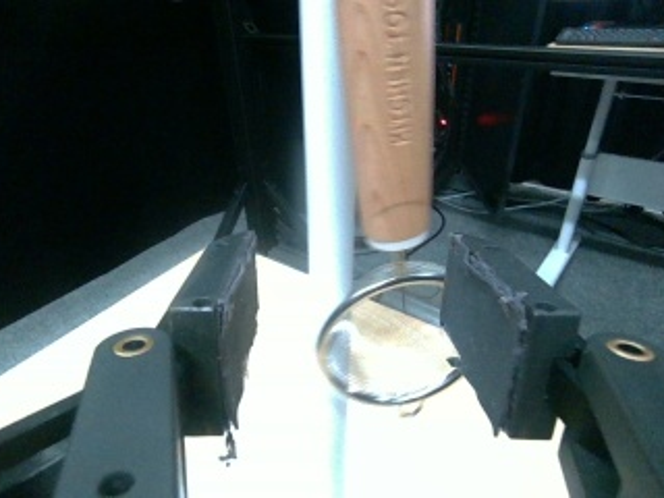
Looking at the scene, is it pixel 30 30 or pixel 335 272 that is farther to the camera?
pixel 30 30

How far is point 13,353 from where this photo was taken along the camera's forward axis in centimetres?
126.8

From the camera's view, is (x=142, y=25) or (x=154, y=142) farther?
(x=154, y=142)

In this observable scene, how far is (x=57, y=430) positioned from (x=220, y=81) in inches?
69.68

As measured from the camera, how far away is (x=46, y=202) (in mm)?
1285

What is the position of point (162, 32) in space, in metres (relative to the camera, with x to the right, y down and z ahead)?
(-0.542, -0.695, 1.407)

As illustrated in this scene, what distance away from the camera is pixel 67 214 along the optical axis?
135.2 centimetres

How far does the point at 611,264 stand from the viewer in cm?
162.0

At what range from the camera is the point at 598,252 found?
1686 millimetres

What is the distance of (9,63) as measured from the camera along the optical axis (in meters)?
1.095

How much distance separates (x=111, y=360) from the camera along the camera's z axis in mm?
62

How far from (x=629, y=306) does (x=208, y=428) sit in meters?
1.664

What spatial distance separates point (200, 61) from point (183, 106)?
0.169 meters

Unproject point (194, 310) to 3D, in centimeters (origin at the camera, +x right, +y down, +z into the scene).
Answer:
(-2.2, 1.0, 7.0)

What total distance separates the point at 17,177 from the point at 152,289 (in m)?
0.893

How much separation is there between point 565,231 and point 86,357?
1.574 metres

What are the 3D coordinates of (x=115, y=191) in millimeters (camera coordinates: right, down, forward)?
(-721, -190, 1457)

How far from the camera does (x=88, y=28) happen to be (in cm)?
121.9

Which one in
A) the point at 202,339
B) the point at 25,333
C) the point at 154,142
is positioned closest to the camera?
the point at 202,339

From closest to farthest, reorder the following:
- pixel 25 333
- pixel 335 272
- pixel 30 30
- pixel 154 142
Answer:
pixel 335 272 → pixel 30 30 → pixel 25 333 → pixel 154 142

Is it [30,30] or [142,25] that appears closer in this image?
[30,30]

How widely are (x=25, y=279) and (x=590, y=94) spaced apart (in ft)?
6.709

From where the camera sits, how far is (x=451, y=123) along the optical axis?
2083 millimetres
